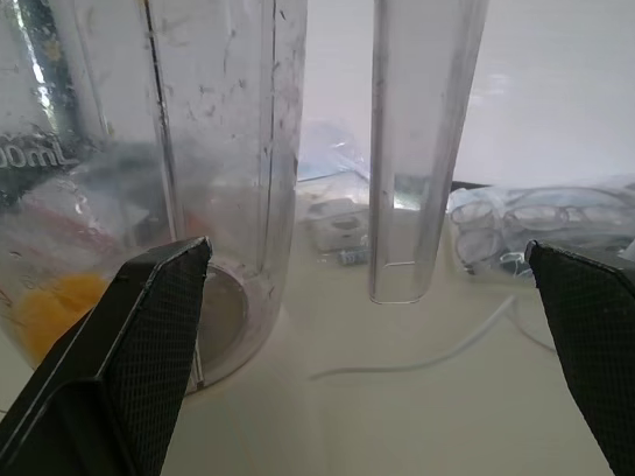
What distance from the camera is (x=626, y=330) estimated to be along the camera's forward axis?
0.242 feet

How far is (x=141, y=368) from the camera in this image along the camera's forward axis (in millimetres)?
67

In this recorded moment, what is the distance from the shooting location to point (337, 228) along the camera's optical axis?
1.424 ft

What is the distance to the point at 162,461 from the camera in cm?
7.2

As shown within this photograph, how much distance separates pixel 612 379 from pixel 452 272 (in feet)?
1.168

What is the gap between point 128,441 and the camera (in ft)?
0.207

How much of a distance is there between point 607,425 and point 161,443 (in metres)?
0.073

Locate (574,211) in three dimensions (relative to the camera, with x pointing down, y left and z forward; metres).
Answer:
(-0.026, -0.249, 0.453)

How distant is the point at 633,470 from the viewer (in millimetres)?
73

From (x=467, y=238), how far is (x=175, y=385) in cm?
40.3

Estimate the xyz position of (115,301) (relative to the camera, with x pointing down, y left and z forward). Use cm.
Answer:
(1.0, 3.1, 6.9)

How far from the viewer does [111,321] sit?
6.5cm

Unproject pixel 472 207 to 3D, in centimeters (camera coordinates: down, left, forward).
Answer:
(-3.1, -15.2, 45.5)

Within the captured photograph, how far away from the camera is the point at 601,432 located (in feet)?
0.262

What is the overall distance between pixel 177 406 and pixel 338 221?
361 millimetres

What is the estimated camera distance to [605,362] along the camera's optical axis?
0.258 feet

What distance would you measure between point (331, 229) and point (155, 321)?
0.362 metres

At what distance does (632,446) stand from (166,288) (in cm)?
7.8
